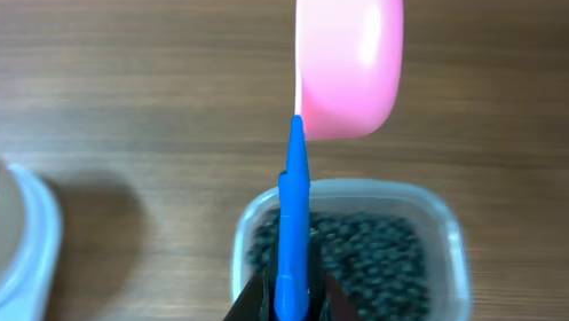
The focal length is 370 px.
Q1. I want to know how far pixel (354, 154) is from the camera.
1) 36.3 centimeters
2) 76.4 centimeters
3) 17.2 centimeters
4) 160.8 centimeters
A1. 1

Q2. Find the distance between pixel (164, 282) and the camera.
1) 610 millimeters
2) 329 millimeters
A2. 2

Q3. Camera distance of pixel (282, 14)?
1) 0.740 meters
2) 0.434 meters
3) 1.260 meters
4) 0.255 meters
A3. 2

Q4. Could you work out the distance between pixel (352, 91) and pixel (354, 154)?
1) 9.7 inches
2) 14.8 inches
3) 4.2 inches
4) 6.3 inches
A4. 1

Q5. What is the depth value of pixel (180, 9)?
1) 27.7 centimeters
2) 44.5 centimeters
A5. 2

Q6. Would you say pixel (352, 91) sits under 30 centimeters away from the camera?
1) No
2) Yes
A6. 2

